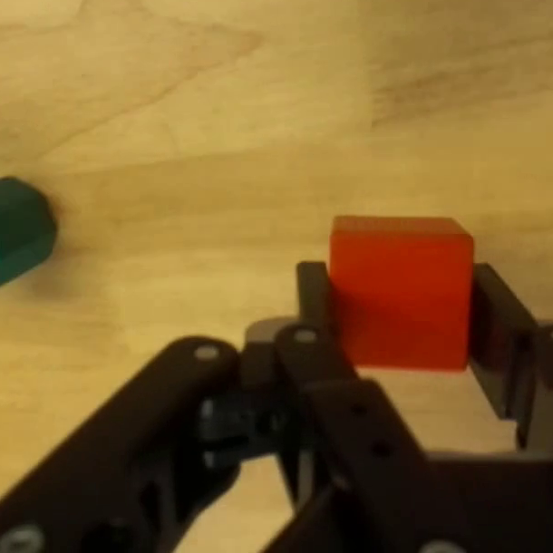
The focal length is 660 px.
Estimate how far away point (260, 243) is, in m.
0.244
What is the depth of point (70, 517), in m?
0.082
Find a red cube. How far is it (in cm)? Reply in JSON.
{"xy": [402, 300], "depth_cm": 15.0}
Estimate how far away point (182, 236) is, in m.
0.251
